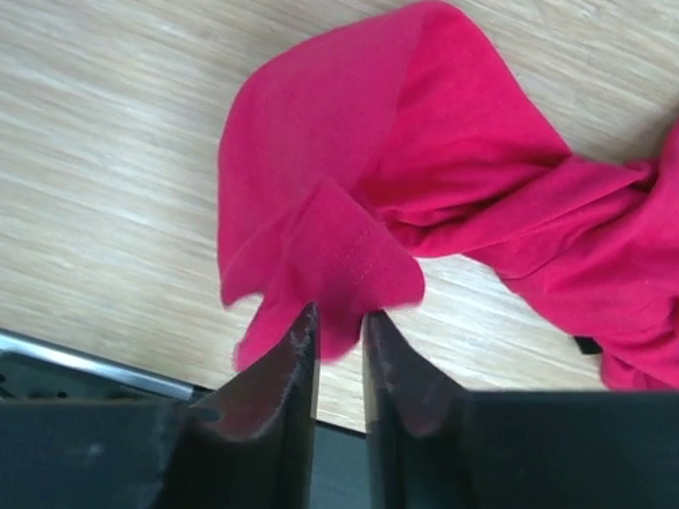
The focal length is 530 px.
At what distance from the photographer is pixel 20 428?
0.033 metres

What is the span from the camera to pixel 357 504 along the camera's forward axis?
39.6 cm

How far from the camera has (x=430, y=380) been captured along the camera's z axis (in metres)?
0.093

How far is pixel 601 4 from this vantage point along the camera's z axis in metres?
0.310

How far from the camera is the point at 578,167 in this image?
0.307 metres

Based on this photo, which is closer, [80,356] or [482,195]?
[482,195]

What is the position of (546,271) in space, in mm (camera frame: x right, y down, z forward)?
(128, 10, 322)

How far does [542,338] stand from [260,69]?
25.9 centimetres

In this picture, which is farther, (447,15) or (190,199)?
(190,199)

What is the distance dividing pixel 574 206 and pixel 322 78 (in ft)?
0.528

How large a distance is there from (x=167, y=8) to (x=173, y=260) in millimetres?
150

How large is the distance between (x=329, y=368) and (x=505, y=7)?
0.257 meters

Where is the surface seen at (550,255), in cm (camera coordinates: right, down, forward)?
(12.9, 0.0, 32.0)

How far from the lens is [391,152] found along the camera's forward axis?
12.29 inches

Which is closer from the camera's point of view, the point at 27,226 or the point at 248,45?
the point at 248,45

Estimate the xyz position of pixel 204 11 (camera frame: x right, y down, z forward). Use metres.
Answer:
(-0.078, -0.140, 0.305)

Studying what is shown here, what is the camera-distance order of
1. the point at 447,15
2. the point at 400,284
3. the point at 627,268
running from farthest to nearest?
the point at 627,268
the point at 447,15
the point at 400,284

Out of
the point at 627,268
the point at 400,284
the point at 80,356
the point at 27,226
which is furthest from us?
the point at 80,356

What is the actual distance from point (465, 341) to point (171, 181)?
8.76 inches

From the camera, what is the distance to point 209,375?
0.367 meters

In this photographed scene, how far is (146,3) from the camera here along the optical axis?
303 mm

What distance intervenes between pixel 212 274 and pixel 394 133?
147 millimetres

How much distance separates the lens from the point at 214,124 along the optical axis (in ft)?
1.057
